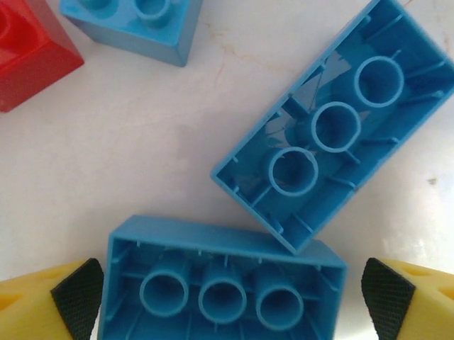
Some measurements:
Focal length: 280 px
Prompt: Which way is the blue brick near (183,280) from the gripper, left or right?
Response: Hmm, left.

